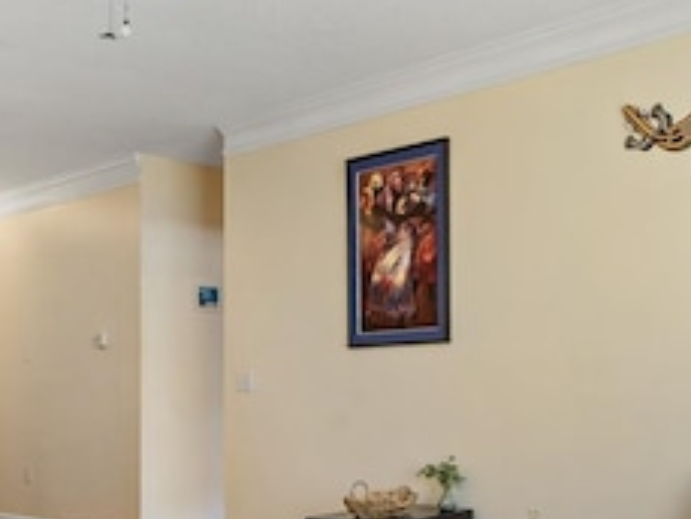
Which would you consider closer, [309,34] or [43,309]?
[309,34]

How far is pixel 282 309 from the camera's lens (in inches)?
234

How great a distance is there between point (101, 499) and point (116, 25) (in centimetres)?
383

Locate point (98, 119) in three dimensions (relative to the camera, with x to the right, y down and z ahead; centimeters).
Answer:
(-140, -80, 630)

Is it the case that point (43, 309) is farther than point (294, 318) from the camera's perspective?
Yes

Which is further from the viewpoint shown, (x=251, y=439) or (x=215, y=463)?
(x=215, y=463)

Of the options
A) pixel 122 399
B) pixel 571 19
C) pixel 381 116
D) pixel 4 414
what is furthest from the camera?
pixel 4 414

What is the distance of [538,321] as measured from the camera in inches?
174

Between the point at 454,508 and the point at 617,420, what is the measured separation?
1065 mm

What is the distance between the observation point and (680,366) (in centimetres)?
379

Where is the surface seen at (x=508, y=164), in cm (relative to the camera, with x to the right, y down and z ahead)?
(81, -47, 464)

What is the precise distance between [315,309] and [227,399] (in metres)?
1.01

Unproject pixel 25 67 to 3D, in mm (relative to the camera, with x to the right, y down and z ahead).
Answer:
(-1523, -926, 5404)

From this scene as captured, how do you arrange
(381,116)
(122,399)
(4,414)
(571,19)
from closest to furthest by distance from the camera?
(571,19)
(381,116)
(122,399)
(4,414)

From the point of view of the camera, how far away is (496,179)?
469 cm

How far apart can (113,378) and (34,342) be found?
4.01ft

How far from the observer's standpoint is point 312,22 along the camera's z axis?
4549mm

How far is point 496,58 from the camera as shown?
185 inches

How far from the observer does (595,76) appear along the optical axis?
427cm

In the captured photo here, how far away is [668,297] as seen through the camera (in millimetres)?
3872

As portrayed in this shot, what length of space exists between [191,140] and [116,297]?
4.42 ft

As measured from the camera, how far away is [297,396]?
576 centimetres

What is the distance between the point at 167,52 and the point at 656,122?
2431mm
